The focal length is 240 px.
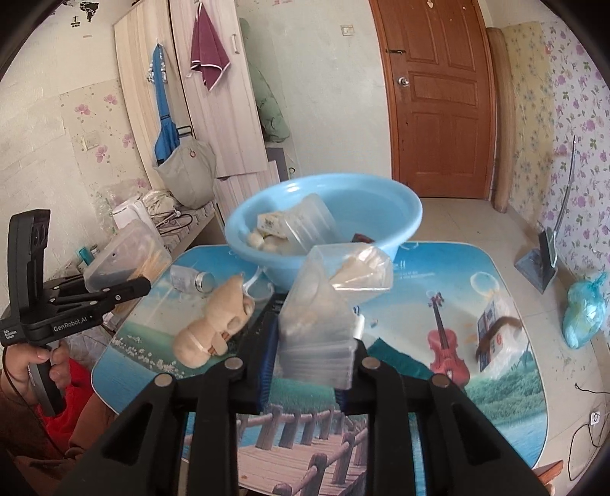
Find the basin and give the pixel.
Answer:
(403, 213)

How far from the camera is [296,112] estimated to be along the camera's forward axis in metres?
1.371

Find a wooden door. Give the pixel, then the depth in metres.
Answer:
[438,95], 1.089 metres

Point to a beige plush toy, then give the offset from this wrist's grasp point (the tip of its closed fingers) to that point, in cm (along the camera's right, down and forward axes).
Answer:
(214, 324), offset (-9.1, 3.2, 9.1)

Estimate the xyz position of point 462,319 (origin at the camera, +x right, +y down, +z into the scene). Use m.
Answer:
(0.183, 0.071, 0.216)

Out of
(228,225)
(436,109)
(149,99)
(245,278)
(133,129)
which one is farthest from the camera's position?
(436,109)

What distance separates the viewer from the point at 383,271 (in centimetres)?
11.8

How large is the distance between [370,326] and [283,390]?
11.4 centimetres

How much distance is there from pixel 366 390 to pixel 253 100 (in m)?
0.969

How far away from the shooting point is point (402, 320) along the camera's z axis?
0.775ft

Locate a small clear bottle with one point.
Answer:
[190, 280]

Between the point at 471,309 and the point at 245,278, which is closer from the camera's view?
the point at 471,309

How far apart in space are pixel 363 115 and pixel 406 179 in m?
0.566

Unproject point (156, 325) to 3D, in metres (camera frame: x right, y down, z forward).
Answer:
(-0.214, 0.100, 0.286)

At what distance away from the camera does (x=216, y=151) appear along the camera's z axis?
0.926 meters

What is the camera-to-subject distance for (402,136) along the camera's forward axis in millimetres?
1344

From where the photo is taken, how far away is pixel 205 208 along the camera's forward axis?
38.97 inches

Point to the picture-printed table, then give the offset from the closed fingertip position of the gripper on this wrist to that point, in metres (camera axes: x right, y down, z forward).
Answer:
(476, 298), offset (0.219, 0.015, 0.103)

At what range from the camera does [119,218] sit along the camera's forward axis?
59.0cm

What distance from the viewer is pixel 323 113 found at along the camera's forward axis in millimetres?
1353

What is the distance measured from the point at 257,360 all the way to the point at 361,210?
325 mm

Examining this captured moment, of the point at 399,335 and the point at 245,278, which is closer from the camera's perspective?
the point at 399,335

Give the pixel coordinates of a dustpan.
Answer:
(538, 260)
